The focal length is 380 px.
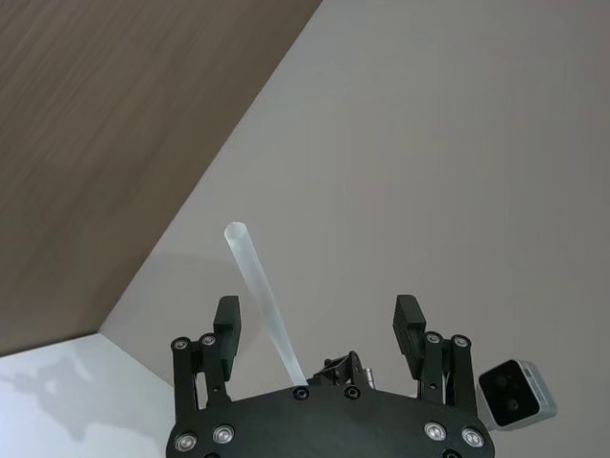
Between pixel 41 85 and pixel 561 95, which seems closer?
pixel 41 85

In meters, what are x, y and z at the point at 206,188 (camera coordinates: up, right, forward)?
(0.082, -0.199, 0.766)

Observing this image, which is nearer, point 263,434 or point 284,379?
point 263,434

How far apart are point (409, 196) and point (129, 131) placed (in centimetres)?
48.5

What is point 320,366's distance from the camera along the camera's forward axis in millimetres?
728

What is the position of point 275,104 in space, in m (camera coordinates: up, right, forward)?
(0.249, -0.059, 0.754)

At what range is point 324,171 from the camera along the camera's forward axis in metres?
0.74

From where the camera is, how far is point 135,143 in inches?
20.67

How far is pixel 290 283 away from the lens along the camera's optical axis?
74.4cm

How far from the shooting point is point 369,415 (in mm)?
113

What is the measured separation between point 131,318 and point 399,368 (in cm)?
53.9

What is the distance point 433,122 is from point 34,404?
767 mm

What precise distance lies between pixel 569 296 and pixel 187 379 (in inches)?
29.15

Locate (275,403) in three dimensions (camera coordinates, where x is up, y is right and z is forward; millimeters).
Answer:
(-53, -9, 114)

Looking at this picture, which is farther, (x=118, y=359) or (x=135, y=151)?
(x=118, y=359)

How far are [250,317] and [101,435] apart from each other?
0.31m

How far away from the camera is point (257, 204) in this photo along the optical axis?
2.471 feet

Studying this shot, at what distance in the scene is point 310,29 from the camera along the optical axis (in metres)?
0.76

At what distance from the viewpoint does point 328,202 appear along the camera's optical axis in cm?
73.4

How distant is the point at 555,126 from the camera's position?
0.68 metres

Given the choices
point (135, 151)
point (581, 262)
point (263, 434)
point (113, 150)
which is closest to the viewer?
point (263, 434)

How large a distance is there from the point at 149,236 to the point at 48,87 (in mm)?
401

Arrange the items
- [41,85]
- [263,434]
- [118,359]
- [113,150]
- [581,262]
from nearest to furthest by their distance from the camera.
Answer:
[263,434] < [41,85] < [113,150] < [581,262] < [118,359]
